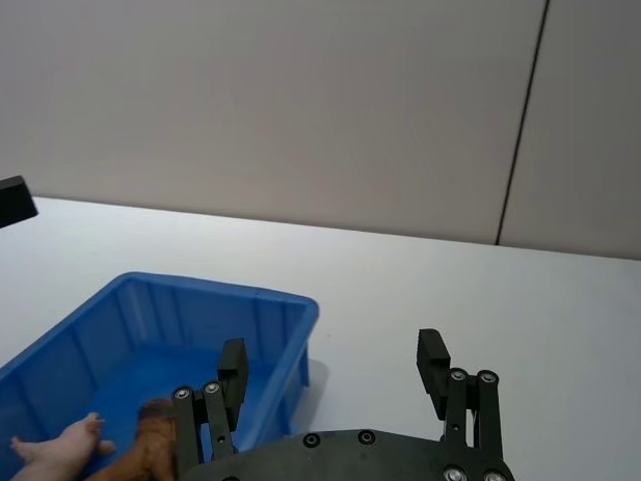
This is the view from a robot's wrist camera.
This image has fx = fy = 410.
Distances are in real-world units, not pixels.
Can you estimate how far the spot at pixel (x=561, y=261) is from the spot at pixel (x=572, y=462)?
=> The distance is about 27.8 centimeters.
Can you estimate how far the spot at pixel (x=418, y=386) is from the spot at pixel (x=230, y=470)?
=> The distance is about 26.4 centimeters.
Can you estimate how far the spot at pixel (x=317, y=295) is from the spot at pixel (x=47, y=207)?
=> The distance is about 49.1 centimeters.
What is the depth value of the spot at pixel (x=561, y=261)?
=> Approximately 49.0 centimeters.
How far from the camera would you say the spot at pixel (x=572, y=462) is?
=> About 27.3 centimeters from the camera.
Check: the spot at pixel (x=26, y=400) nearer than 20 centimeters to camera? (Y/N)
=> N.
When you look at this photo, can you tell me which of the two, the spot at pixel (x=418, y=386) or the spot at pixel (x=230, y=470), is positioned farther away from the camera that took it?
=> That's the spot at pixel (x=418, y=386).
